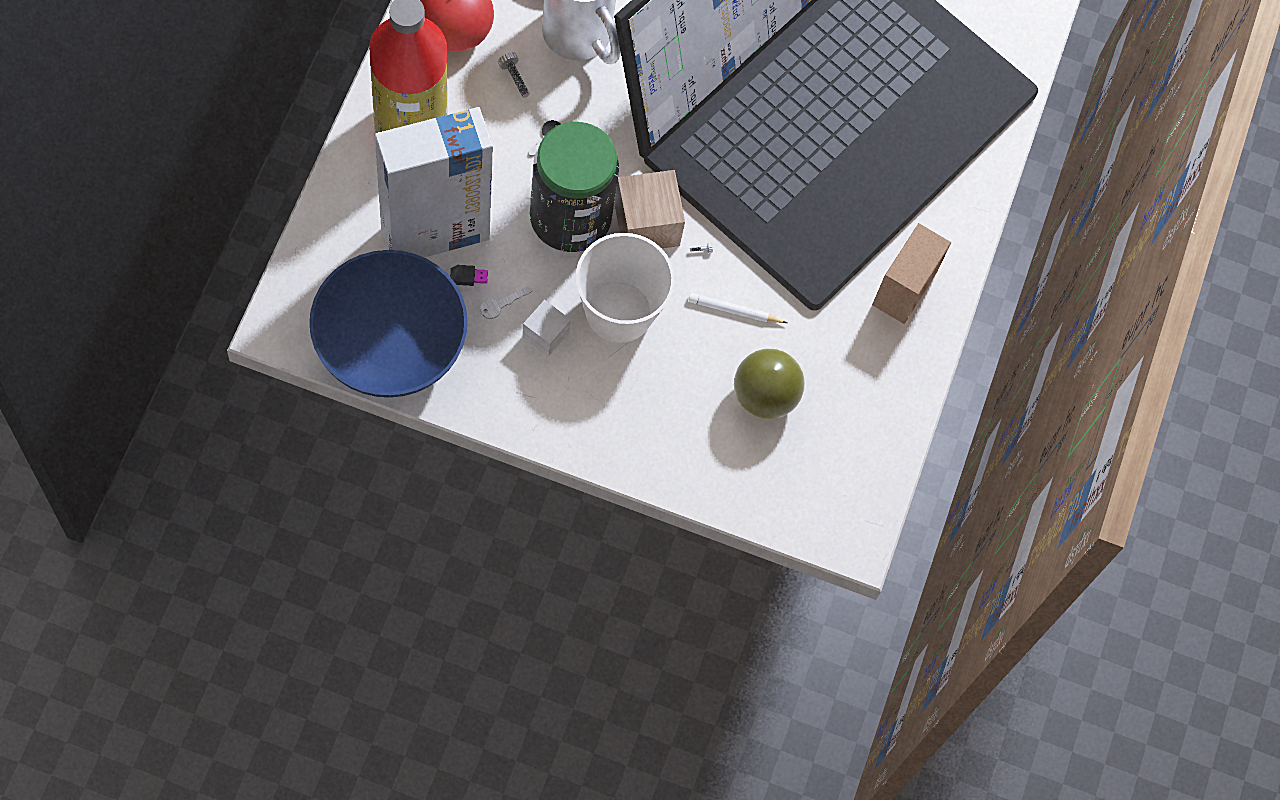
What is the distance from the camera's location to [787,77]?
221.5cm

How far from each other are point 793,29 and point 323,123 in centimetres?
109.4

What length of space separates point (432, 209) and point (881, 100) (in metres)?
0.462

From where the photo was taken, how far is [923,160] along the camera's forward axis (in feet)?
7.203

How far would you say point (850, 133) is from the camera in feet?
7.214

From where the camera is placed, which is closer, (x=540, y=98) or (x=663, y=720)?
(x=540, y=98)

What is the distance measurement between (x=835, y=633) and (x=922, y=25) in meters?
0.974

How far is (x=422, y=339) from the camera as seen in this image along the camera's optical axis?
2101 mm

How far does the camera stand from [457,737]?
113.34 inches

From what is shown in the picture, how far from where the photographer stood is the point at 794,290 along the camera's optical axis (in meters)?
2.139

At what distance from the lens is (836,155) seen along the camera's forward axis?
7.183 feet

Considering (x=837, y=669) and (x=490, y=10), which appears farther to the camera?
(x=837, y=669)

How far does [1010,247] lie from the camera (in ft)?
10.417

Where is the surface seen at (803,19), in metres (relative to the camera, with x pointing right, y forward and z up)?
(0.158, 2.240, 0.367)

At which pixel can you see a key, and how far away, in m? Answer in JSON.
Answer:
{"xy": [498, 305], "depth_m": 2.120}

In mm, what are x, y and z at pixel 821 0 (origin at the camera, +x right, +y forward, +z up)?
(176, 2249, 387)

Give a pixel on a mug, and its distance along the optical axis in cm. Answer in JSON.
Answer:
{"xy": [581, 29], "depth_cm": 216.4}

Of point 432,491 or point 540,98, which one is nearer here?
point 540,98

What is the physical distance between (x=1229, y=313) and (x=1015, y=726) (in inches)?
26.16
